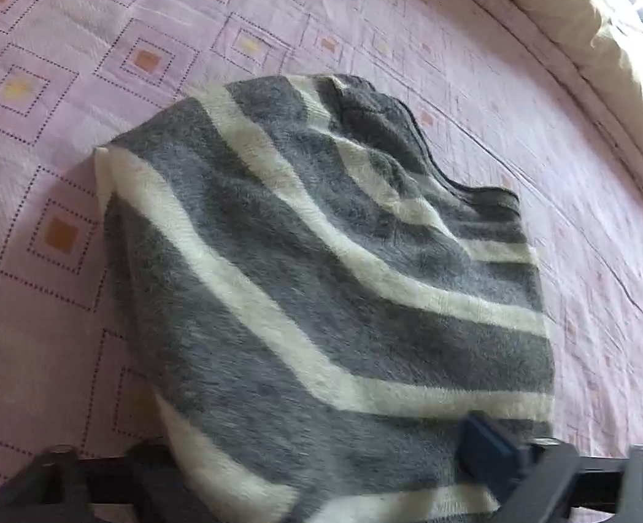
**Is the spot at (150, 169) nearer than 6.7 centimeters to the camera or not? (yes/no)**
no

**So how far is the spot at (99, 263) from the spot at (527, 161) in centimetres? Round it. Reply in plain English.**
I'd say 34 centimeters.

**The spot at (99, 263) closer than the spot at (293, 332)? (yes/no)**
no

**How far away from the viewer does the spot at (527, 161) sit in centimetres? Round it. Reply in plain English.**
36 centimeters from the camera.

